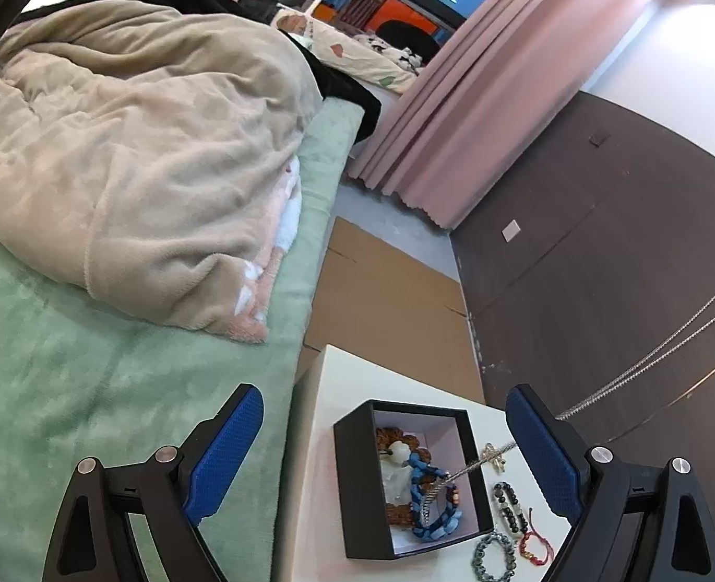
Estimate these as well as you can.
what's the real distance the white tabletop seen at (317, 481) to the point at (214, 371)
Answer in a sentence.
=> The point at (214, 371) lies at a distance from the white tabletop seen at (317, 481) of about 117 mm.
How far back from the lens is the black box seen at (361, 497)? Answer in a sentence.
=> From where the picture was taken, the black box seen at (361, 497) is about 187 mm away.
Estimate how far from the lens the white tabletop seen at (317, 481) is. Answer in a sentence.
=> Measured from the camera, the white tabletop seen at (317, 481) is 212 mm away.
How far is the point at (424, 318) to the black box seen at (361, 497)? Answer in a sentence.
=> The distance separating the point at (424, 318) and the black box seen at (361, 497) is roughly 1027 mm.
